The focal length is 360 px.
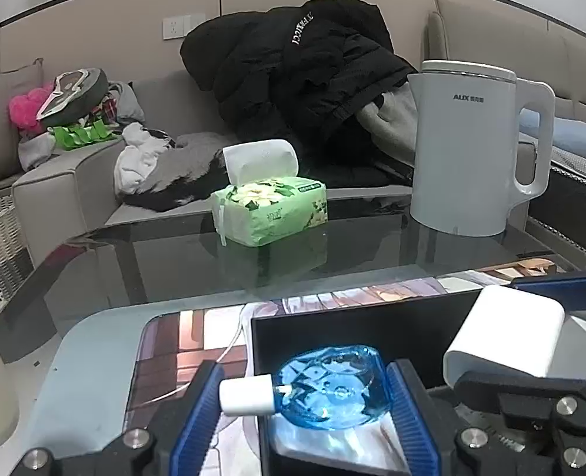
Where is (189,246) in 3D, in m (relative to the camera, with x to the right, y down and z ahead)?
(-0.130, 0.009, 0.441)

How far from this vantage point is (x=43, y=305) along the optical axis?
0.329 meters

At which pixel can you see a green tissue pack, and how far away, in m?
[271,210], 0.403 m

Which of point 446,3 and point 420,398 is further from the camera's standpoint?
point 446,3

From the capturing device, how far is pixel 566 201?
849 mm

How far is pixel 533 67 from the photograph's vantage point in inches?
53.17

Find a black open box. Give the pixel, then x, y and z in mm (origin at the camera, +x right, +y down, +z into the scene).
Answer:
[262, 348], at (-15, 52, 164)

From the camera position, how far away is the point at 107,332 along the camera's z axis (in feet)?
0.912

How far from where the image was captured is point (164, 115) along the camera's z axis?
4.054ft

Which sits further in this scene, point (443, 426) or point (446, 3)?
point (446, 3)

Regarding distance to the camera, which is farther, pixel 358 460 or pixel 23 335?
pixel 23 335

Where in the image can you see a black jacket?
(303, 66)

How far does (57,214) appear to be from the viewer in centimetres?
67.8

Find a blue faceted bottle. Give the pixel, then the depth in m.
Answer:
[333, 386], 0.108 m

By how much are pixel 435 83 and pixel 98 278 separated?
0.468 m

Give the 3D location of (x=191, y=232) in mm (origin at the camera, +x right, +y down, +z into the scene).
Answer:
(-140, -9, 488)

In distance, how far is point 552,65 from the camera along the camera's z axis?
1.364 m

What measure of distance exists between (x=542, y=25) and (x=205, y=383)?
7.431 ft

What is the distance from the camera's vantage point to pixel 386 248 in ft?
1.329

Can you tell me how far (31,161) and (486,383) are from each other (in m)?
1.346

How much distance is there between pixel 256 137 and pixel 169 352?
0.808 meters

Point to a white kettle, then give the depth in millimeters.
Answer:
(471,148), 400 millimeters
